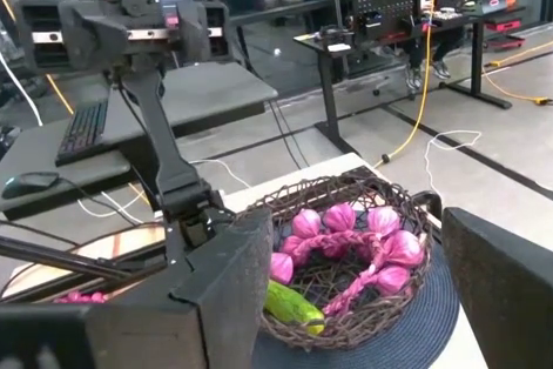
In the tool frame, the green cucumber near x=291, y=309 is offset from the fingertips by 0.055m to the left, 0.292m down and 0.284m forward.
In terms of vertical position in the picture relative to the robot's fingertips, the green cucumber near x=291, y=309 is further down.
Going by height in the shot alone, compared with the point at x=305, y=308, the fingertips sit higher.
